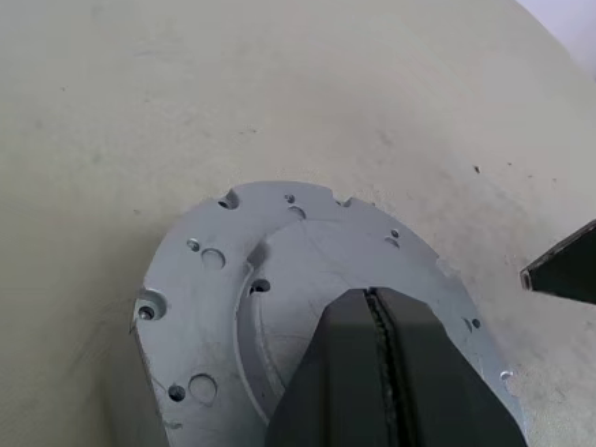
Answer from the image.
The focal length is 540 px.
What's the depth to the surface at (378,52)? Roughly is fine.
Approximately 12 inches.
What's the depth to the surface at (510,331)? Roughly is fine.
Approximately 8 inches.
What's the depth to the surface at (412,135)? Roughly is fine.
Approximately 11 inches.
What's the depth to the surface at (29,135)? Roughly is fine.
Approximately 6 inches.
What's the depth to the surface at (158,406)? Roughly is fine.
Approximately 3 inches.
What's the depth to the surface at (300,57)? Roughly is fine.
Approximately 10 inches.
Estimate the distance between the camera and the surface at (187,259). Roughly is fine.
4 inches.
